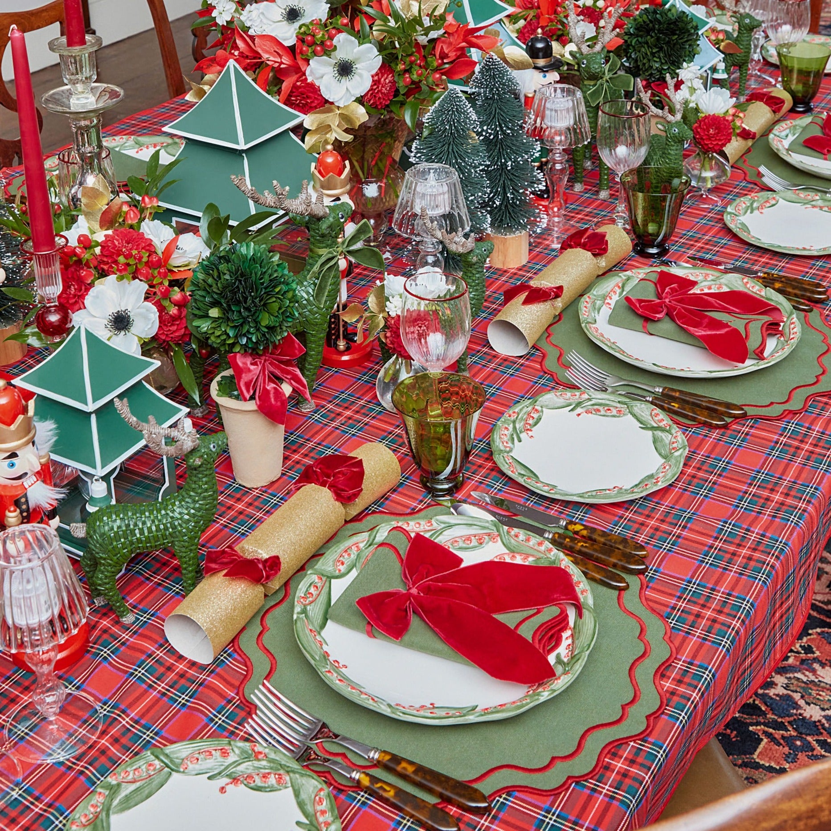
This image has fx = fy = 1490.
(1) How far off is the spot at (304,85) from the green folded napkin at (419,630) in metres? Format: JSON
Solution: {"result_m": 0.85}
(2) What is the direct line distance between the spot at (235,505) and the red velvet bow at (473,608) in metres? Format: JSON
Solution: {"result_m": 0.34}
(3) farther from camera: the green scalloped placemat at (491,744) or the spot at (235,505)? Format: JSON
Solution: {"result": "spot at (235,505)"}
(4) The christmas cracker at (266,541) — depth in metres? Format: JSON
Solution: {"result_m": 1.50}
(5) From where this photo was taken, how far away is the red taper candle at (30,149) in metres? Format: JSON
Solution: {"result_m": 1.50}
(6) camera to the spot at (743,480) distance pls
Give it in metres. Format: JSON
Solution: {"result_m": 1.64}
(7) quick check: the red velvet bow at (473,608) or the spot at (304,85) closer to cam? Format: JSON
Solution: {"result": "red velvet bow at (473,608)"}
